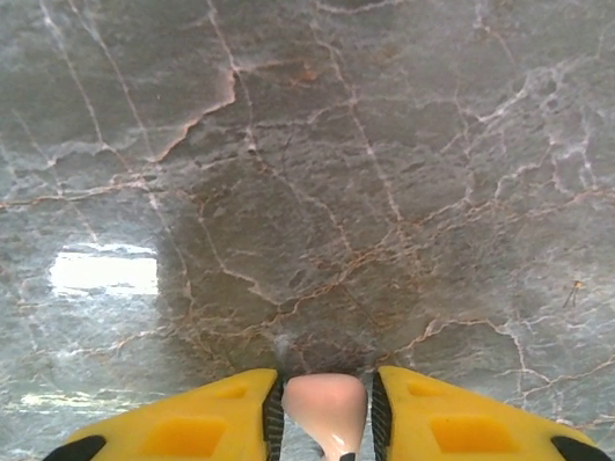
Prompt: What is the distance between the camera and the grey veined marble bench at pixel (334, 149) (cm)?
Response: 7.2 cm

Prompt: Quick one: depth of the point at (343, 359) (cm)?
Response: 9.1 cm

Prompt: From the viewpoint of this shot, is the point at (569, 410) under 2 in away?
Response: no

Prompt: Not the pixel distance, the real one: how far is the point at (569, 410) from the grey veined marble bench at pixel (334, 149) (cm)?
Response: 8.2 cm

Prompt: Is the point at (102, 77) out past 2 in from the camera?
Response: yes

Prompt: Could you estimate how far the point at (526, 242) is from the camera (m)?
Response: 0.081 m

